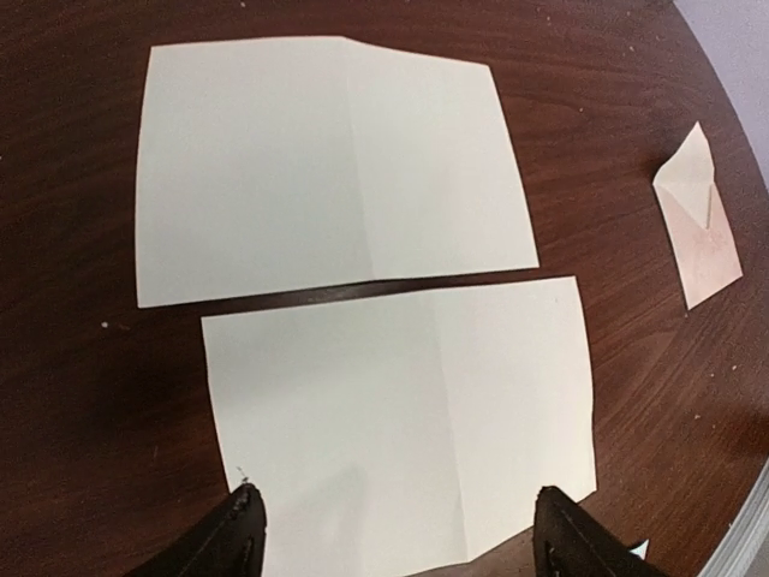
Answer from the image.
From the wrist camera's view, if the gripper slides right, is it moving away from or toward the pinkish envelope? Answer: toward
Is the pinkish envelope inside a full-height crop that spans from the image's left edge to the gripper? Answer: no
